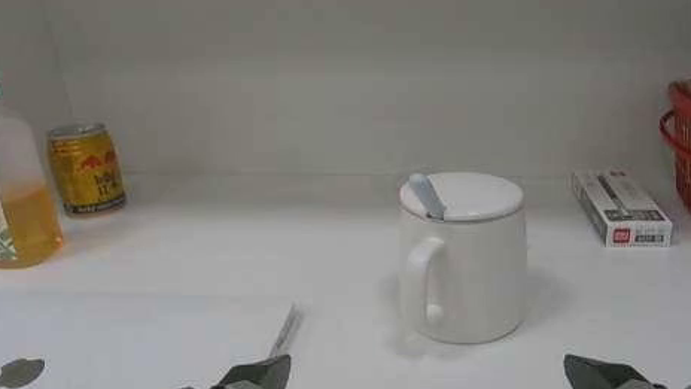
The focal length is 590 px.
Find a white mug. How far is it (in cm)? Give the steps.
Pixel: (463, 276)
Edge pixels: (463, 173), (463, 342)
Size in pixels = 342 - 173 = 169 px
Physical size ≈ 11.9 cm
Depth = focal length × physical size / size in pixels = 590 × 11.9 / 169 = 41.5 cm
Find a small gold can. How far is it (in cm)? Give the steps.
Pixel: (84, 157)
Edge pixels: (74, 124), (96, 213)
Size in pixels = √((96 - 74)² + (213 - 124)²) = 92 px
Physical size ≈ 9.7 cm
Depth = focal length × physical size / size in pixels = 590 × 9.7 / 92 = 62.2 cm
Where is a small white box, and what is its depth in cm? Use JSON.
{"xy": [626, 216], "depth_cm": 53.4}
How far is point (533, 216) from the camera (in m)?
0.595
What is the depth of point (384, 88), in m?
0.682
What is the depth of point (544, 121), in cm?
67.3
